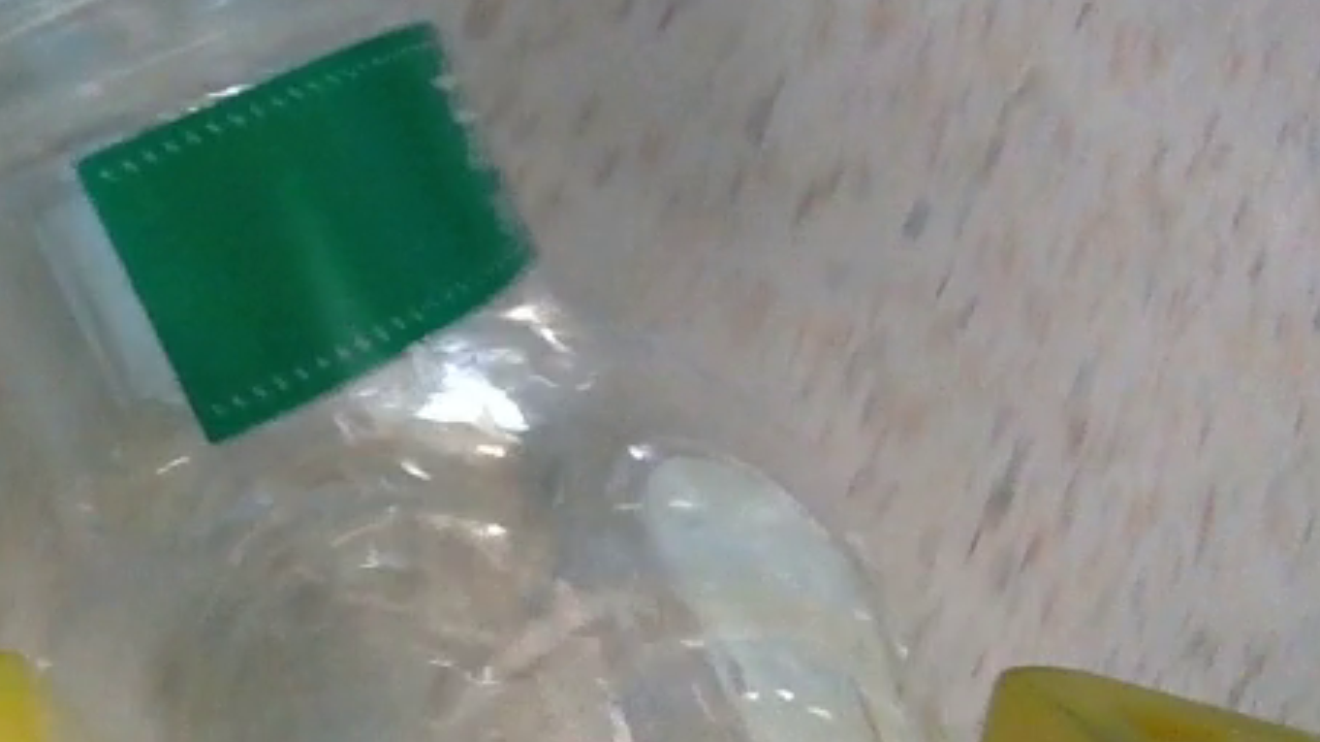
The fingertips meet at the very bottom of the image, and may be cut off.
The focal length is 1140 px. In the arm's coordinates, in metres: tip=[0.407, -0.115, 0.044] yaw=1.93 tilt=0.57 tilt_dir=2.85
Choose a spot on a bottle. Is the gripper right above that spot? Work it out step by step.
Bottle: pixel (478, 685)
Spot straight below the gripper: (409, 613)
Error right in the picture ≈ 0.008 m
Error up in the picture ≈ -0.008 m
Picture right, in the arm's axes = (cos(yaw), sin(yaw)) = (cos(1.93), sin(1.93)) = (-0.352, 0.936)
Picture up, in the arm's axes = (-sin(yaw), cos(yaw)) = (-0.936, -0.352)
Move = error right × picture right + error up × picture up = 0.008 × (-0.352, 0.936) + (-0.008) × (-0.936, -0.352) = (0.005, 0.010) m
Target = tip + move = (0.407, -0.115) + (0.005, 0.010) = (0.412, -0.105) m
Distance to move = √(0.005² + 0.010²) = 0.011 m
Lined up (within 0.02 m)? 0.011 < 0.02, so yes
